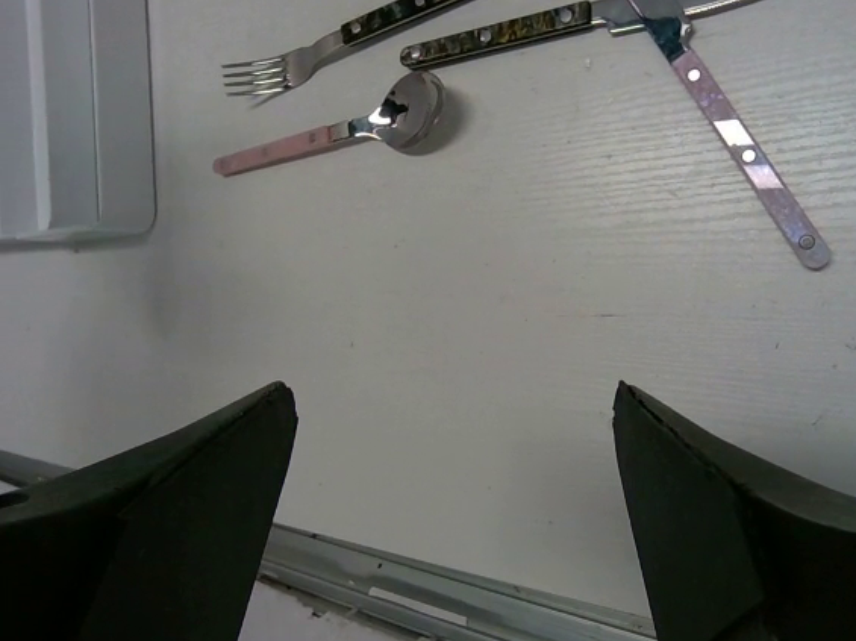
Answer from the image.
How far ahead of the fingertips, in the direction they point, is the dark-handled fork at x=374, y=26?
~28.3 cm
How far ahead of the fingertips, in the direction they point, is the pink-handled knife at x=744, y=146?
~15.4 cm
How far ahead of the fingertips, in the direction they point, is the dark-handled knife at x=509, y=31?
~24.3 cm
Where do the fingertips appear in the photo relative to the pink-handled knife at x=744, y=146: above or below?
below
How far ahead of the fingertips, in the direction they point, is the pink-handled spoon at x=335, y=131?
~25.7 cm
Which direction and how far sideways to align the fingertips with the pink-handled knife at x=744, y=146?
right: 12.6 cm
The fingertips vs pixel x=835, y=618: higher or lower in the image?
higher
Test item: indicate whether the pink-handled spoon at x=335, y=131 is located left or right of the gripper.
left
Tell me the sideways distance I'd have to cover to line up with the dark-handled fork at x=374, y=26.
left: 5.8 cm
